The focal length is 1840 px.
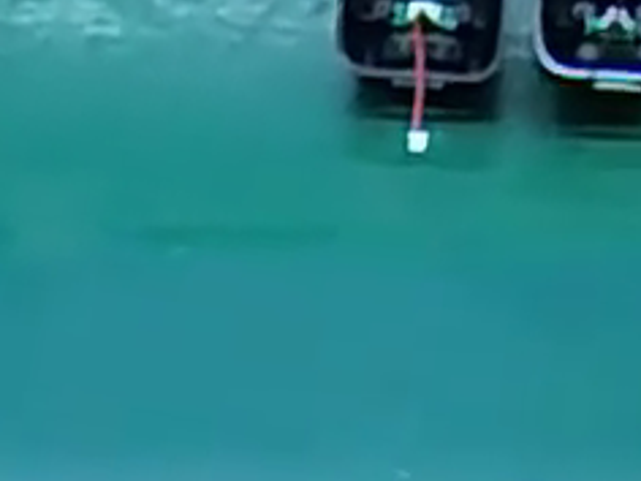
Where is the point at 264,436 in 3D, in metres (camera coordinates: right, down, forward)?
(-0.012, 0.043, 0.416)

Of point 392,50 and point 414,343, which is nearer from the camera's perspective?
point 414,343

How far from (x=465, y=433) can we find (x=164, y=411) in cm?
6.8

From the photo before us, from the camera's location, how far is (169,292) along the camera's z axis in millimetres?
442

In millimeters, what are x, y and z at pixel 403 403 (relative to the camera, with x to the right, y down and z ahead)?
(19, 37, 422)

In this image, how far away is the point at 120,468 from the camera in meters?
0.410

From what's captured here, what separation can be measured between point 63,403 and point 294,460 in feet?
0.176

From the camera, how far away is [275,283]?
0.445 meters

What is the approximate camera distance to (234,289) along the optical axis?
44.3cm

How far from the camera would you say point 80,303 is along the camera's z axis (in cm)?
44.0

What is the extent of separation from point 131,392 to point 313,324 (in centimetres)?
4.5

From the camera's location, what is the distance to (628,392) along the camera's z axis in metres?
0.425

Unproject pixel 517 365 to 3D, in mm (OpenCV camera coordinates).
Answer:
(46, 29, 427)

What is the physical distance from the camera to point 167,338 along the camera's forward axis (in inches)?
17.10

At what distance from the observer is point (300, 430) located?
417mm

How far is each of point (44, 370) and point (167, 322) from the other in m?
0.030

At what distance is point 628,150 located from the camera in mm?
470

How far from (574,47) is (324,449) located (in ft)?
0.426

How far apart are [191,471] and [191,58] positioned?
12.9cm
